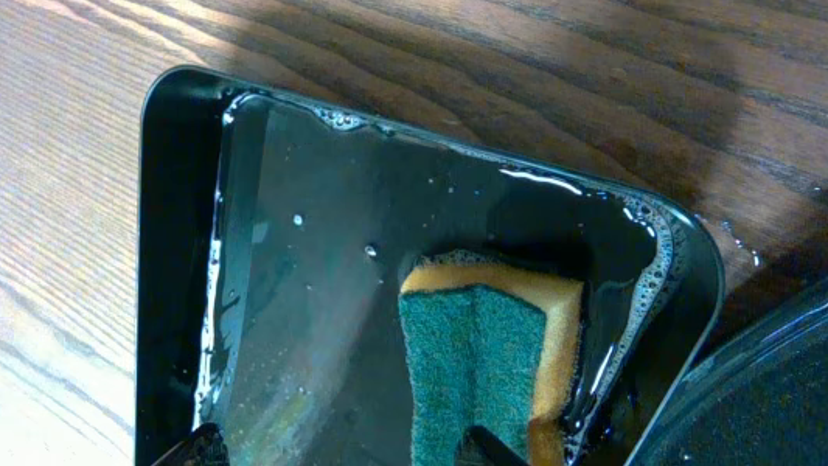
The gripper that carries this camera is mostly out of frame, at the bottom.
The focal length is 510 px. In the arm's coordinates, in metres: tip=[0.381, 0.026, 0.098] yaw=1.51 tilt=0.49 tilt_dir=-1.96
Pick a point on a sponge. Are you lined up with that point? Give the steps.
Sponge: at (487, 311)
Where the gripper would land: (442, 323)
Gap right in the picture: about 0.013 m
Gap up in the picture: about 0.006 m
Picture right, in the arm's axes = (cos(yaw), sin(yaw)) = (cos(1.51), sin(1.51)) = (0.061, 0.998)
Picture up, in the arm's axes = (-sin(yaw), cos(yaw)) = (-0.998, 0.061)
Move = gap right * picture right + gap up * picture up = 0.013 * (0.061, 0.998) + 0.006 * (-0.998, 0.061) = (-0.005, 0.013) m
New position = tip + move = (0.381, 0.026) + (-0.005, 0.013) = (0.376, 0.039) m
Distance to move = sqrt((-0.005)^2 + 0.013^2) = 0.014 m
Lined up (within 0.02 m)? 0.014 < 0.02, so yes
